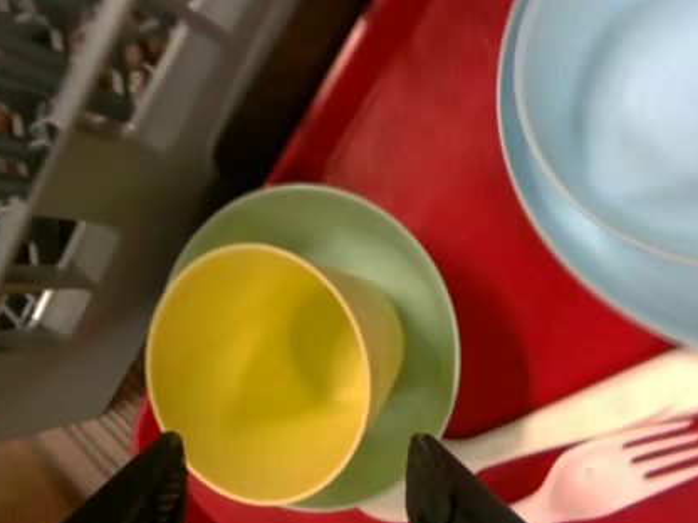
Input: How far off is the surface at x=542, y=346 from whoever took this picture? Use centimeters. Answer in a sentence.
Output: From the lens, the surface at x=542, y=346 is about 21.5 cm away.
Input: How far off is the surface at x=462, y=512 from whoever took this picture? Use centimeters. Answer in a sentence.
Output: From the lens, the surface at x=462, y=512 is about 6.7 cm away.
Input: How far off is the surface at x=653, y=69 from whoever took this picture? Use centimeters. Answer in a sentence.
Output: From the lens, the surface at x=653, y=69 is about 20.2 cm away.
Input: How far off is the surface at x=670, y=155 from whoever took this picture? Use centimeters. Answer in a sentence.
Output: From the lens, the surface at x=670, y=155 is about 20.1 cm away.
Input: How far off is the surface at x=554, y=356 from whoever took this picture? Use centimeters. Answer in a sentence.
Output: From the lens, the surface at x=554, y=356 is about 21.4 cm away.
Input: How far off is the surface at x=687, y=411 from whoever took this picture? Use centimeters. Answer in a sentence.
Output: From the lens, the surface at x=687, y=411 is about 19.4 cm away.
